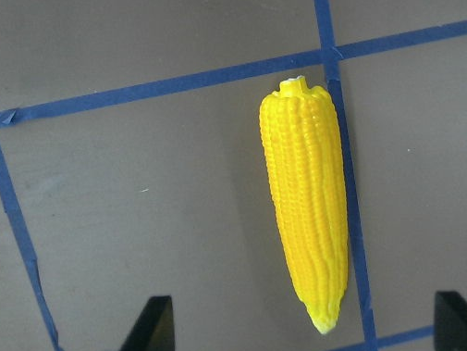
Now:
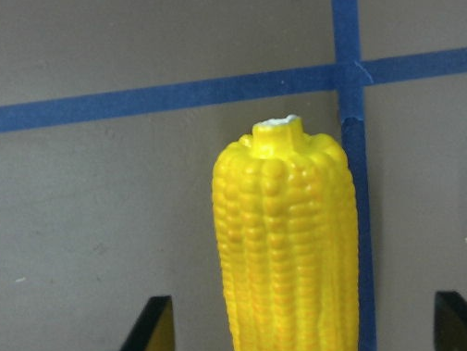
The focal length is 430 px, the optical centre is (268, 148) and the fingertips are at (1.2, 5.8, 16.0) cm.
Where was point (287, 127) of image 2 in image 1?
[298, 81]
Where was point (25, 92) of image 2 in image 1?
[149, 76]
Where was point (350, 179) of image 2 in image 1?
[333, 107]
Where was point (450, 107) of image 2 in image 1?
[389, 70]
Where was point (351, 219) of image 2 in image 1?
[336, 129]
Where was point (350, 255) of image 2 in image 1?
[337, 148]
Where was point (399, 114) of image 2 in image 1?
[359, 75]
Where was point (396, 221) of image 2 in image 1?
[364, 139]
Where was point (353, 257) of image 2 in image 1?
[338, 151]
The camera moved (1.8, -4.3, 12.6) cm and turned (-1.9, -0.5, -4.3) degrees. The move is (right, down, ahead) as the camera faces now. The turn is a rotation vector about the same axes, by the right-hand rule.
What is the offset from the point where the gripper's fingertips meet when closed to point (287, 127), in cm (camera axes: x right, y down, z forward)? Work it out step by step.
In image 1: (298, 81)
Lens distortion: small
Corrected for the turn = (298, 81) rotated by (1.9, 0.5, 4.3) degrees = (307, 69)
Shift in y = 69 − 127 = -58 px
Pixels from centre = 69 − 148 = -79 px
Depth = (focal length × move down − pixels from centre × move ahead) / shift = (430 × (-4.3) − (-79) × 12.6) / (-58) = (-1849 − (-995.4)) / (-58) = -853.6 / (-58) = 14.7 cm
Right of the camera = (x − centre x) × depth / focal length = (287 − 268) × 14.7 / 430 = 0.6 cm
Down from the camera = (y − centre y) × depth / focal length = (127 − 148) × 14.7 / 430 = -0.7 cm
Offset = (right, down, depth) − fingertips = (0.6, -0.7, 14.7) − (1.2, 5.8, 16.0) = (-0.6, -6.5, -1.3) cm
Is that point where the fingertips would close? no
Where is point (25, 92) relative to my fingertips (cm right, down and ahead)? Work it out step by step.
In image 1: (149, 76)
Lens distortion: small
Corrected for the turn = (149, 76) rotated by (1.9, 0.5, 4.3) degrees = (159, 53)
Shift in x = 159 − 25 = 134 px
Pixels from centre = 159 − 268 = -109 px
Depth = (focal length × move right − pixels from centre × move ahead) / shift = (430 × 1.8 − (-109) × 12.6) / 134 = (774 − (-1373.4)) / 134 = 2147.4 / 134 = 16.0 cm
Right of the camera = (x − centre x) × depth / focal length = (25 − 268) × 16.0 / 430 = -9.0 cm
Down from the camera = (y − centre y) × depth / focal length = (92 − 148) × 16.0 / 430 = -2.1 cm
Offset = (right, down, depth) − fingertips = (-9.0, -2.1, 16.0) − (1.2, 5.8, 16.0) = (-10.2, -7.9, 0.0) cm
Is that point where the fingertips would close? no
